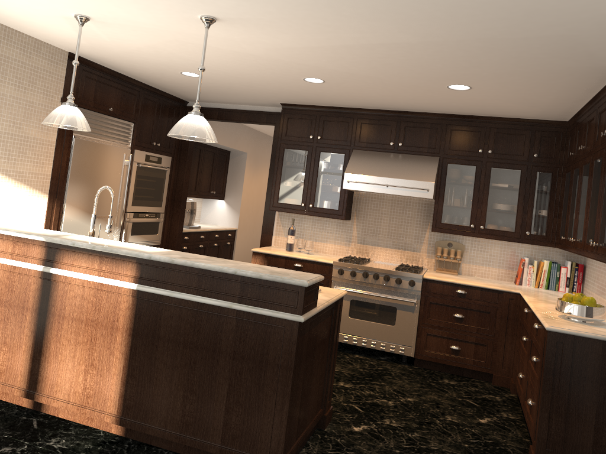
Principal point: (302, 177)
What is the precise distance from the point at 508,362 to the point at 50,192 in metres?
4.49

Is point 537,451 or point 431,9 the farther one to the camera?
point 537,451

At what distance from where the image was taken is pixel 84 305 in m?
3.14

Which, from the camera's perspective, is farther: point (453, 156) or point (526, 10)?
point (453, 156)

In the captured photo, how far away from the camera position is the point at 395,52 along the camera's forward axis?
3.59 meters

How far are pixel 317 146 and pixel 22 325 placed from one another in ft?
11.5

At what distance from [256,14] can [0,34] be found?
7.47 feet

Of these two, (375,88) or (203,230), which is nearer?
(375,88)

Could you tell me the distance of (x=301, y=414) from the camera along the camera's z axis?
301 centimetres

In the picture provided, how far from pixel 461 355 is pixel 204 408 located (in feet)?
9.92

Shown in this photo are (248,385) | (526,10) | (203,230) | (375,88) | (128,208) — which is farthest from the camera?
(203,230)

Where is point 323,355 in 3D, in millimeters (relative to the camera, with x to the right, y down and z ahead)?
(132, 1149, 3371)

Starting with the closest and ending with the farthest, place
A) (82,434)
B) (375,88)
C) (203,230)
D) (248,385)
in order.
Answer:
(248,385)
(82,434)
(375,88)
(203,230)

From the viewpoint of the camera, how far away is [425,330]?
5.13 metres

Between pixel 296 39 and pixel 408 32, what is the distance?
31.7 inches

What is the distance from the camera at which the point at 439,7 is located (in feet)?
8.92

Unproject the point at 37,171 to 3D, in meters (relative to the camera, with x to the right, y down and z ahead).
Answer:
(-2.32, -0.06, 4.57)

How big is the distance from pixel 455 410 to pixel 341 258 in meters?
1.87

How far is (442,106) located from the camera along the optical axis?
5177 millimetres

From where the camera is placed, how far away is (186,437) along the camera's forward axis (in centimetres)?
287

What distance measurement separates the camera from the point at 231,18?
10.8 ft

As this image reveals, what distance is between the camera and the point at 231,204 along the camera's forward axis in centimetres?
867

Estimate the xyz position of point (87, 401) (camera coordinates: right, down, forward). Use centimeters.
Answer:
(-127, 132, 308)
